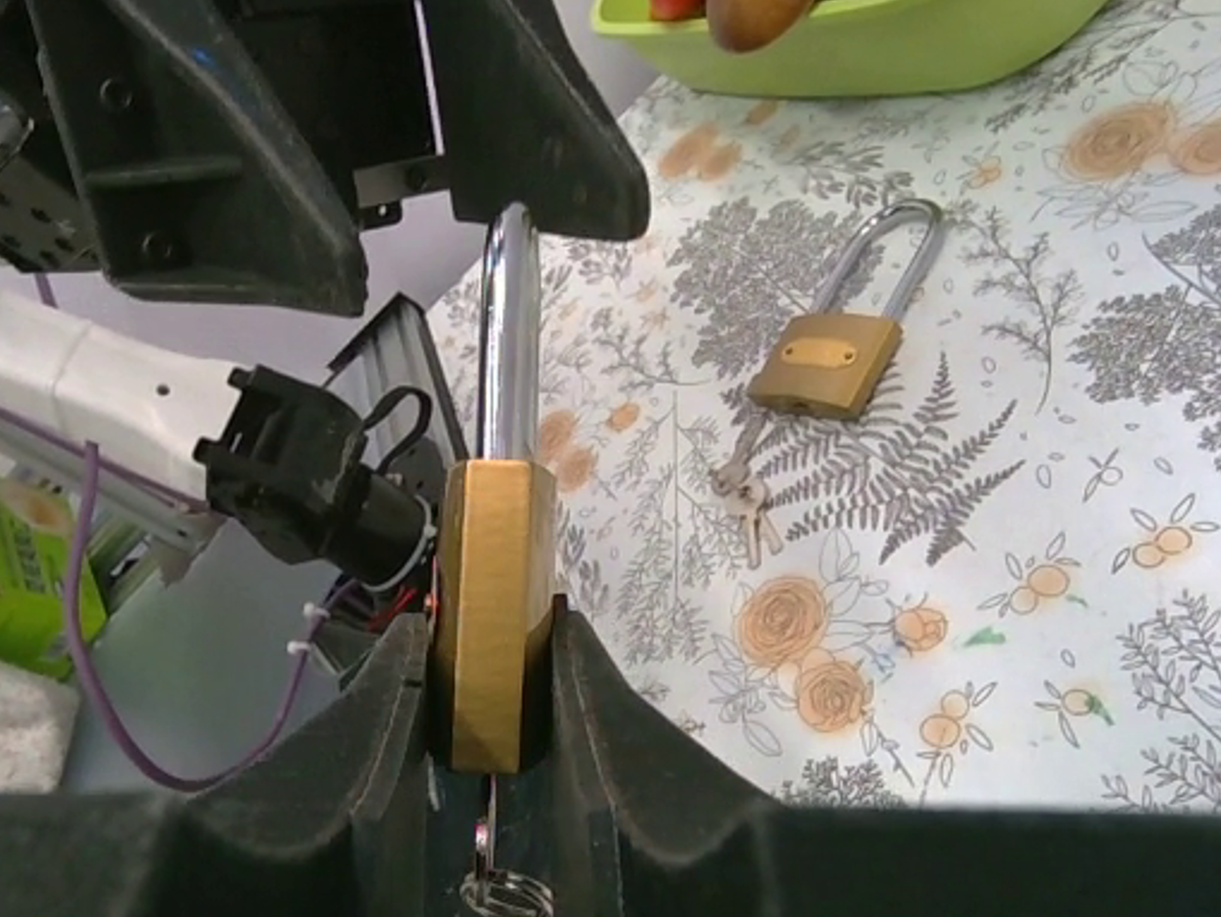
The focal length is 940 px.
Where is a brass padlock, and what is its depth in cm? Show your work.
Pixel: (824, 367)
Edges: (796, 412), (930, 202)
Size in pixels = √((930 − 796)² + (412 − 202)²) = 249 px
Physical size ≈ 11.6 cm
Distance = focal length × physical size / size in pixels = 940 × 11.6 / 249 = 43.8 cm
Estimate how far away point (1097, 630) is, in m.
0.289
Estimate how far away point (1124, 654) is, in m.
0.280
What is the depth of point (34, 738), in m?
0.802
